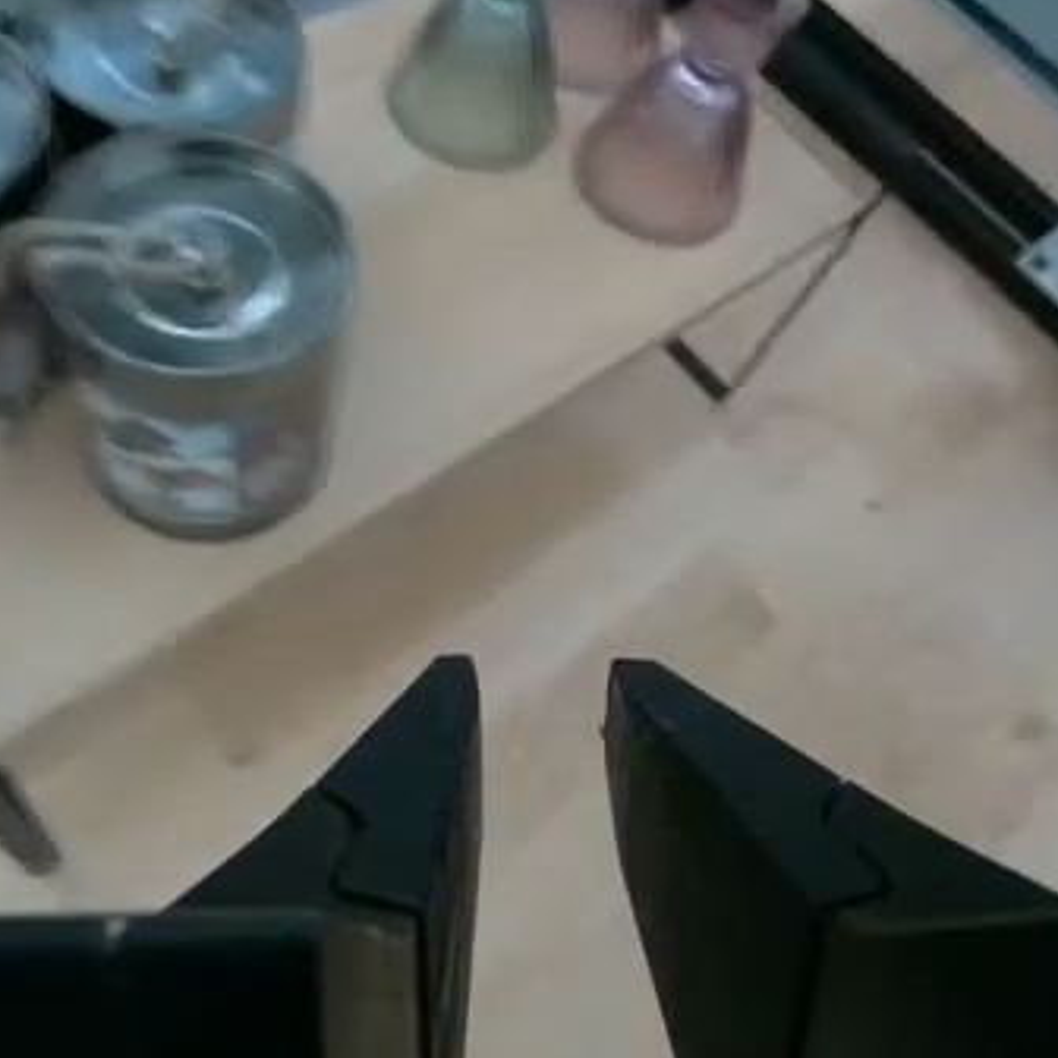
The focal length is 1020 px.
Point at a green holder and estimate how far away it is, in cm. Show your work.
Location: (477, 61)
Opposite edges: (427, 20), (552, 98)
Size in the image = √((552 − 427)² + (98 − 20)²) = 147 px
Real size ≈ 5.5 cm
Depth = focal length × real size ÷ size in the image = 1020 × 5.5 ÷ 147 = 38.2 cm
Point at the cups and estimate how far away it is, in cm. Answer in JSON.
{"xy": [193, 332], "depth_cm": 23.4}
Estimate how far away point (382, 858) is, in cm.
6.5
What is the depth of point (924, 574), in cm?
52.9
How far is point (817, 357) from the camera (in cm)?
58.2
